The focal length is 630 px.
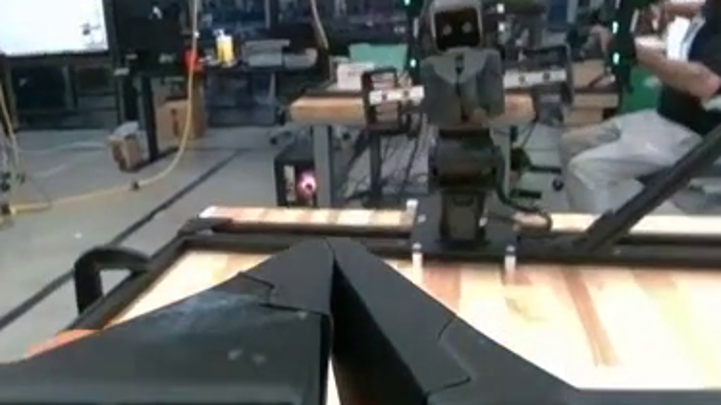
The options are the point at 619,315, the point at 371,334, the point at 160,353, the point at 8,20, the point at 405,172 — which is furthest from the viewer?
the point at 8,20

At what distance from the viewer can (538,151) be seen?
3611 mm

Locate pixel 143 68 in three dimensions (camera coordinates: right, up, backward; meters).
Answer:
(-1.689, 1.041, -4.628)

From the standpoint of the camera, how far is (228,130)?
17.490 ft

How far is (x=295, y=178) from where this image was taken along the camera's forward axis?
9.746 feet

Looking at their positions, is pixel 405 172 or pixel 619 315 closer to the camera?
pixel 619 315

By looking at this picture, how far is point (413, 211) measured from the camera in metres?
0.938

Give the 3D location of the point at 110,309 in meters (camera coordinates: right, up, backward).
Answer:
(-0.272, -0.117, -0.656)

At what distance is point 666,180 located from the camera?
75.3 cm

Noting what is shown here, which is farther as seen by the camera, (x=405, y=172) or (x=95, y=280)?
(x=405, y=172)

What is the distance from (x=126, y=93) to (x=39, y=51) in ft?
2.511

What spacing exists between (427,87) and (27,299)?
104.79 inches

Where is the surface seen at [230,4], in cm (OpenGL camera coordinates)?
(-103.9, 157.7, -480.6)

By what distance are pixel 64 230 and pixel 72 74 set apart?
2.157 m

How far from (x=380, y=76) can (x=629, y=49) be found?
5.521 ft

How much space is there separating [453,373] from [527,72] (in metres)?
0.561

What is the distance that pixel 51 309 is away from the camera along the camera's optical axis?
8.470ft

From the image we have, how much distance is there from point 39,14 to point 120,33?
622 mm

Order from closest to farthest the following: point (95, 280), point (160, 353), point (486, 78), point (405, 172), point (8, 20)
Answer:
point (160, 353) → point (486, 78) → point (95, 280) → point (405, 172) → point (8, 20)

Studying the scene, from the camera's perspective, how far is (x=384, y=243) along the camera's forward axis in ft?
2.712

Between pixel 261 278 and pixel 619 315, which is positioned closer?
pixel 261 278

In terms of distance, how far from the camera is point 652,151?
231.2 cm

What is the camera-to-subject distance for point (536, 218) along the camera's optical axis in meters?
0.859
